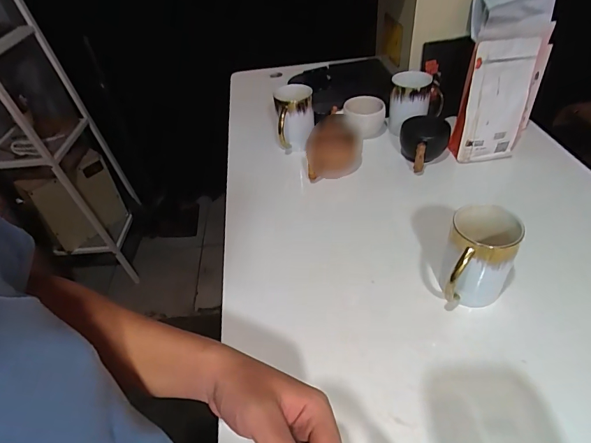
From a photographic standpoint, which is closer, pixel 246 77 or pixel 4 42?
pixel 246 77

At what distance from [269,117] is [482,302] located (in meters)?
0.599

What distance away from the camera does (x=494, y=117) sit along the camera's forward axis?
2.114 ft

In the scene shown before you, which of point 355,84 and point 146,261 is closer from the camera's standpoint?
point 355,84

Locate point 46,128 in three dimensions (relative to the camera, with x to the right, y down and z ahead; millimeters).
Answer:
(-981, -364, 1547)

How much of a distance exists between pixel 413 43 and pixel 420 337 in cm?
57.3

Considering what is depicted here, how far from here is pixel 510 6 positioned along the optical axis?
631 mm

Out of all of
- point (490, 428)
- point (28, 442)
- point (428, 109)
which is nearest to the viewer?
point (28, 442)

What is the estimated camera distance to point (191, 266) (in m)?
1.948

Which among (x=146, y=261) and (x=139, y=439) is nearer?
(x=139, y=439)

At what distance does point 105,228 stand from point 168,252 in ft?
1.373

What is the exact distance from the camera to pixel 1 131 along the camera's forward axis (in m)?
1.390

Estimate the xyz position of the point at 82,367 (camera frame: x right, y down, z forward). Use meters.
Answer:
(-0.122, 0.083, 0.225)

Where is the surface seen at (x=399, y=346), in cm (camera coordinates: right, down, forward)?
(11.9, 14.3, 44.9)

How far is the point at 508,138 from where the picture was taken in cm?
67.2

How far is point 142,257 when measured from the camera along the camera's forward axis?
2005 mm

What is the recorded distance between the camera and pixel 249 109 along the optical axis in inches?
35.11

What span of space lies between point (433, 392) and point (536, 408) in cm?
9.3

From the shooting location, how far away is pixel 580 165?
63.0cm

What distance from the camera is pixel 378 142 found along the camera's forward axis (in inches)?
29.84

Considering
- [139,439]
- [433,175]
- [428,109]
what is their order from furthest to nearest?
[428,109], [433,175], [139,439]

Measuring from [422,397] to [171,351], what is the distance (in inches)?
10.05

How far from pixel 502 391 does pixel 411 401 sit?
9.2 cm
